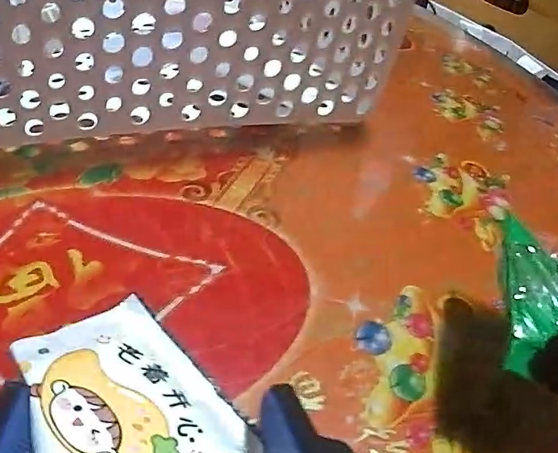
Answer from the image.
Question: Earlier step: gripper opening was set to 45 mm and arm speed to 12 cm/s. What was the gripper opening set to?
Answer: 45 mm

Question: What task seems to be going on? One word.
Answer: Grasping

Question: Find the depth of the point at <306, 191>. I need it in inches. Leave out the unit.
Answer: 8.7

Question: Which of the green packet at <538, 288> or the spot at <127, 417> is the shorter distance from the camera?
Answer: spot at <127, 417>

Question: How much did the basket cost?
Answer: I can't tell the basket's price from the photo.

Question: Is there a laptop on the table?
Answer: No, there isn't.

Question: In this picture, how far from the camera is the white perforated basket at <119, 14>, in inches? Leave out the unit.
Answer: 6.5

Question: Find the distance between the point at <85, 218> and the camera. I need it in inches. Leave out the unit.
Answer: 7.1

